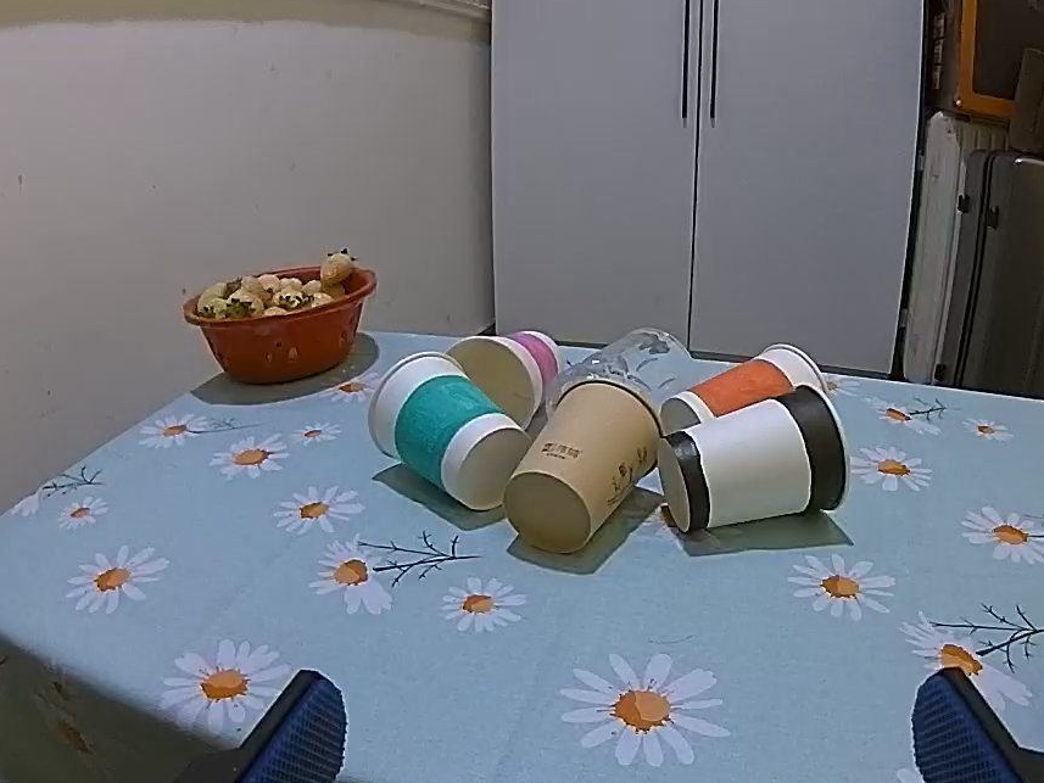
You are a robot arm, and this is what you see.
The brown paper cup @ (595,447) is the destination. Which way should the red bowl @ (303,342) be pushed: left or right? -> Right.
Is the brown paper cup narrower than a width of 0.9 in? -> No.
If the red bowl @ (303,342) is the reference, is the brown paper cup farther from the camera or closer? -> Closer.
